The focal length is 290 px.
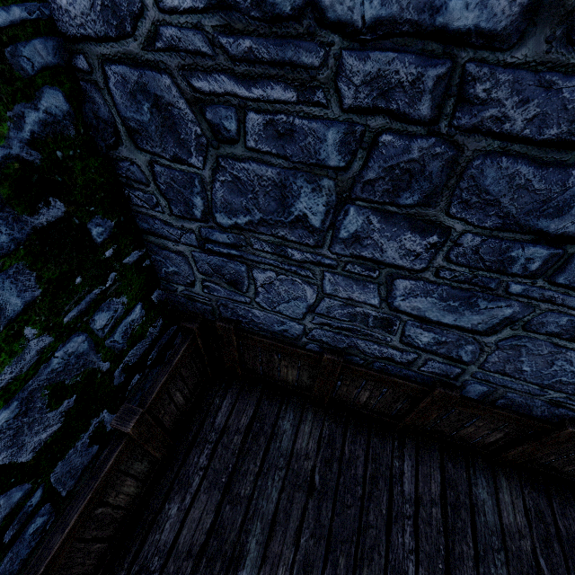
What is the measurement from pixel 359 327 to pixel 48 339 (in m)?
2.00

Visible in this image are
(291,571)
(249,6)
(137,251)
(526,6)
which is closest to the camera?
(526,6)

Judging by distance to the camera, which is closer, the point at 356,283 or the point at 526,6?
the point at 526,6

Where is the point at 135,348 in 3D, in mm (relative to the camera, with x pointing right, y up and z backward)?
(-1306, -520, -2465)

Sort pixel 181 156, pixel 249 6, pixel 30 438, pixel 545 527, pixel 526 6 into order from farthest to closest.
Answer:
1. pixel 545 527
2. pixel 30 438
3. pixel 181 156
4. pixel 249 6
5. pixel 526 6

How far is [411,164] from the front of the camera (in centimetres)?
128

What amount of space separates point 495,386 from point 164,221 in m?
2.73

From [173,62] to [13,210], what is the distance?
1002 mm

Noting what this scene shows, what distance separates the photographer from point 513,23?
0.90 metres

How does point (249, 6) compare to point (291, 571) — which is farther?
point (291, 571)

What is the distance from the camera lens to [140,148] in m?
1.64

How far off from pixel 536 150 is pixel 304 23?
100 centimetres

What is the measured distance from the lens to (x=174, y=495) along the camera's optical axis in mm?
2666

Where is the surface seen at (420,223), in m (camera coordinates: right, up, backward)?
(0.67, 0.32, -1.45)

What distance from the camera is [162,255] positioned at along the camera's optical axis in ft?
7.52

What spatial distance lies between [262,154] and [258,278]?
3.00ft

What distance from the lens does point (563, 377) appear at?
1.91m

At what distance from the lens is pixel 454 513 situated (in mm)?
2678

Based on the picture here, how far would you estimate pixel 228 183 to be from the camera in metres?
1.63

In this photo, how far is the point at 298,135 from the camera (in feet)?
4.36

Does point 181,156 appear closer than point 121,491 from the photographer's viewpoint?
Yes

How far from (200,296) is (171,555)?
2167 mm

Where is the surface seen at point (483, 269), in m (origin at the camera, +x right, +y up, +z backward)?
(1.04, 0.10, -1.52)
